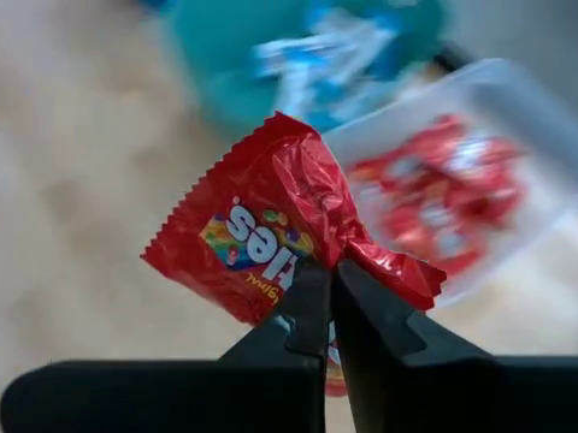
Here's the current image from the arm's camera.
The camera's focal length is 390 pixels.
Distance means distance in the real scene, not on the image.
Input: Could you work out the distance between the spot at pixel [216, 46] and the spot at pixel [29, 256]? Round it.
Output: Around 21 centimeters.
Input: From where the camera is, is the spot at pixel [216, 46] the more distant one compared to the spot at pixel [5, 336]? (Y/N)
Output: Y.
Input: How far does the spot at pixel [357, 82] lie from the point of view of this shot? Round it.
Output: Around 34 centimeters.
